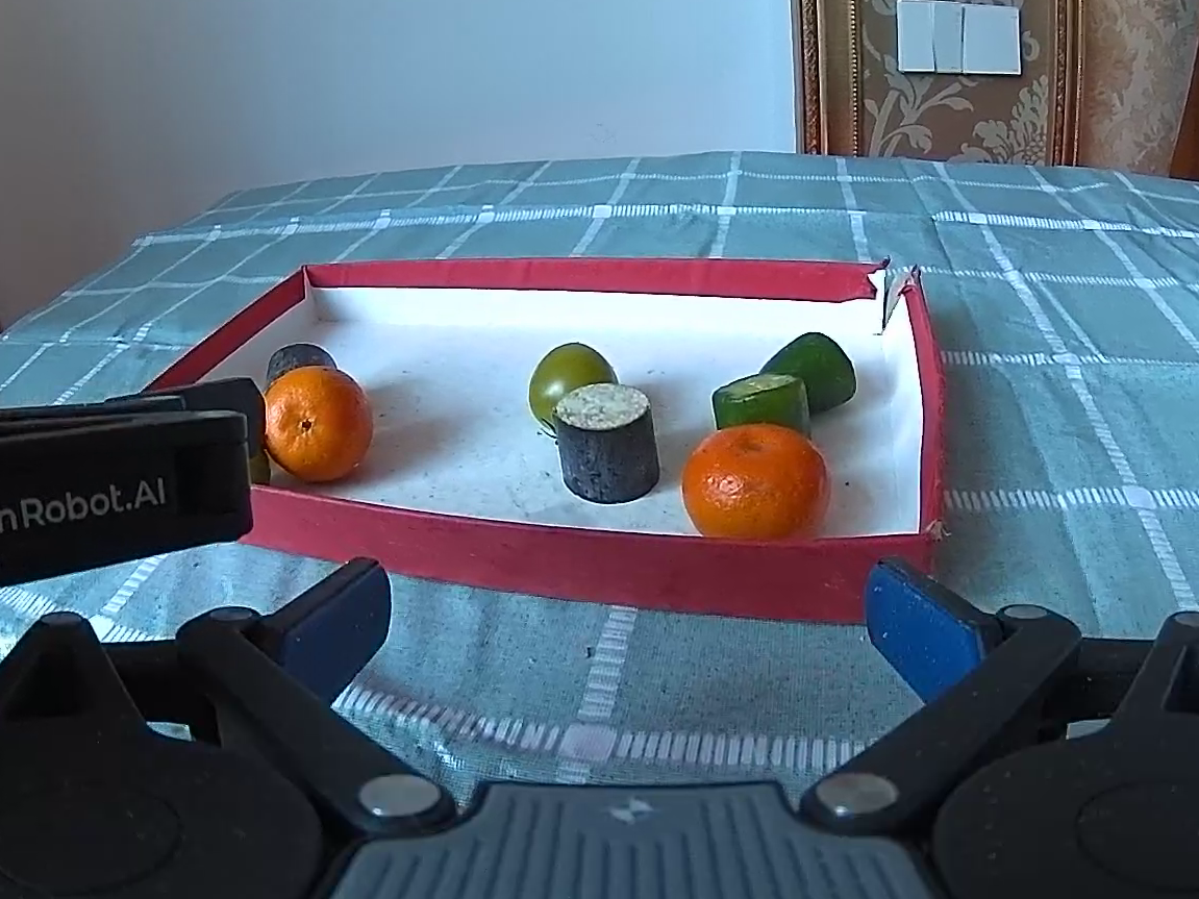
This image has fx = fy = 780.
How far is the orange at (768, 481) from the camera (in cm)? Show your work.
Real span ≈ 4.5 cm
Edges: (680, 481), (828, 481)
Span in the image = 828 - 680 = 148 px
Distance from the camera = focal length * real span / span in the image = 780 * 4.5 / 148 = 23.7 cm
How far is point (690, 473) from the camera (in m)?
0.239
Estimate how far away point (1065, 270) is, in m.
0.417
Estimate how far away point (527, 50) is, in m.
0.855
